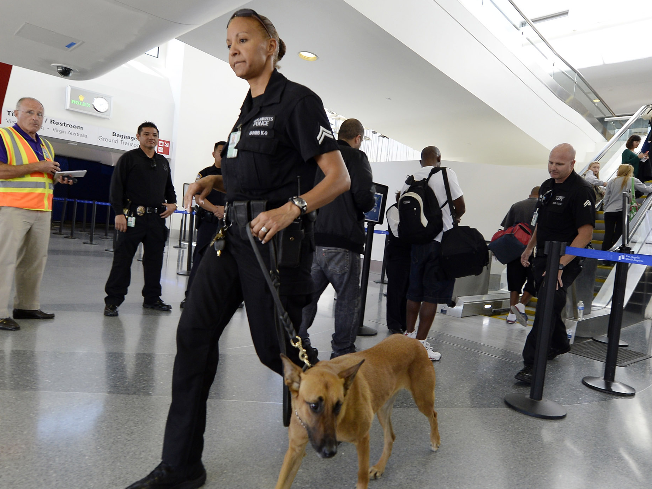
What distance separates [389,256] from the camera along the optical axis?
4228 mm

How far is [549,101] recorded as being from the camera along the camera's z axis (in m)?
11.5

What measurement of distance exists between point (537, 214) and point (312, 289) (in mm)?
2787

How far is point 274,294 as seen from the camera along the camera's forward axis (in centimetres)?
174

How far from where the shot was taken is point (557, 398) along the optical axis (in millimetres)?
3202

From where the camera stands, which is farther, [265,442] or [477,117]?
[477,117]

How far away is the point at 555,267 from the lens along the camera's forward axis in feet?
9.90

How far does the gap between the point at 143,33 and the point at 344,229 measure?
122 inches

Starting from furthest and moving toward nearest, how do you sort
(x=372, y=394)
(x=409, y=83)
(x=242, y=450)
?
(x=409, y=83) > (x=242, y=450) > (x=372, y=394)

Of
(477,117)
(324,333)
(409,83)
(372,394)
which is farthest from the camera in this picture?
(477,117)

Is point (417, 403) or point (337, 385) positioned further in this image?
point (417, 403)

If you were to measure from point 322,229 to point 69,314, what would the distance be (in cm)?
282

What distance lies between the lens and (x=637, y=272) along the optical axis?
5.82m

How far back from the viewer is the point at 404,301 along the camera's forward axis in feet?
14.0

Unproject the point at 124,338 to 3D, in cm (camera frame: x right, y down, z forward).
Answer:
(-158, 76, 412)

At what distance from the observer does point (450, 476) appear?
215 cm

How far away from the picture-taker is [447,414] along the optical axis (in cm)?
287

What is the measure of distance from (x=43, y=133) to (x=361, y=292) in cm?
1278

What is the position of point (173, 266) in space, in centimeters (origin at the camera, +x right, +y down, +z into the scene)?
(-275, 41, 935)

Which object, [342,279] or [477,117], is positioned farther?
[477,117]

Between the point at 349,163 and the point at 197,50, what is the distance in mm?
14228

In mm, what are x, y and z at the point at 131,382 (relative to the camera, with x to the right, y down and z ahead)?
(-1165, 846, 3148)

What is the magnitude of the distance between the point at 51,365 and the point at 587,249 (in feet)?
12.2
